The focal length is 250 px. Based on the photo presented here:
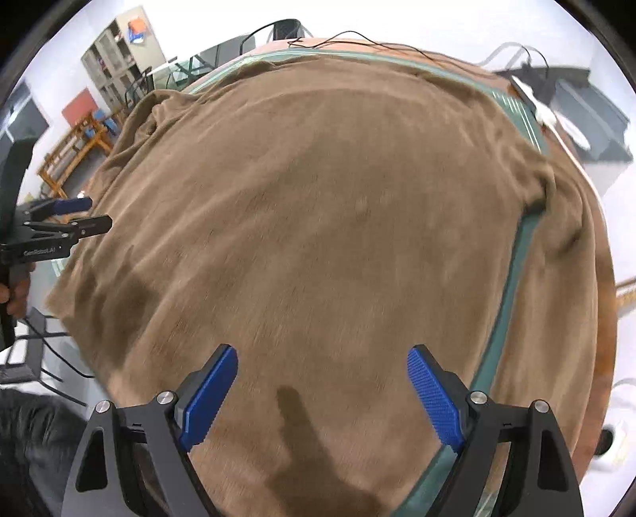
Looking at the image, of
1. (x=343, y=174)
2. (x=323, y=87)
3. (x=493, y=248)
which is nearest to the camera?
(x=493, y=248)

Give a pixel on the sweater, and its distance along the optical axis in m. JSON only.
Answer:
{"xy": [318, 223], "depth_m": 0.158}

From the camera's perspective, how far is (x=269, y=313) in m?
0.142

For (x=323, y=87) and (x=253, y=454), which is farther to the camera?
(x=323, y=87)

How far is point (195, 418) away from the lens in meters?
0.061

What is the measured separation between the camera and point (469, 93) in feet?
0.706

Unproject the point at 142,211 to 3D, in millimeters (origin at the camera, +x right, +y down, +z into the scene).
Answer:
(-185, -71, 196)

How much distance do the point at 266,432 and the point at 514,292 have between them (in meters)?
0.183

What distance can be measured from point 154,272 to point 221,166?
11.1 cm

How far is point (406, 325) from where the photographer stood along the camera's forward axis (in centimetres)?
13.1

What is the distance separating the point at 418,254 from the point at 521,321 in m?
0.087

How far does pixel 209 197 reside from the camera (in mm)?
182

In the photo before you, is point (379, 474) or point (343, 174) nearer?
point (379, 474)

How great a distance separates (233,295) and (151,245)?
0.337 ft

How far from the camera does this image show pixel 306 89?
23.5 cm

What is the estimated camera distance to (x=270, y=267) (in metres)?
0.152

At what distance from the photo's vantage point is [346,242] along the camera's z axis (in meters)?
0.151

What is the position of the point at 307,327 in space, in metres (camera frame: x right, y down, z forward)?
(-0.008, 0.026, 0.137)
